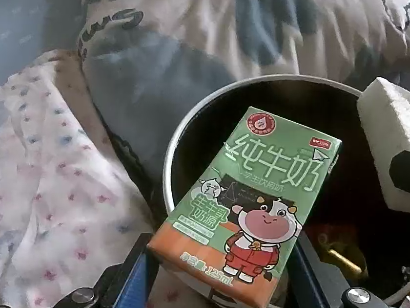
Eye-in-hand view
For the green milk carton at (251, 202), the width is 1.7 inches.
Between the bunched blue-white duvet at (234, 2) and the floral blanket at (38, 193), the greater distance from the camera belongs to the bunched blue-white duvet.
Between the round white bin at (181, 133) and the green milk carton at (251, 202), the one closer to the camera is the green milk carton.
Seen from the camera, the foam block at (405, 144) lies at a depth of 5.1 inches.
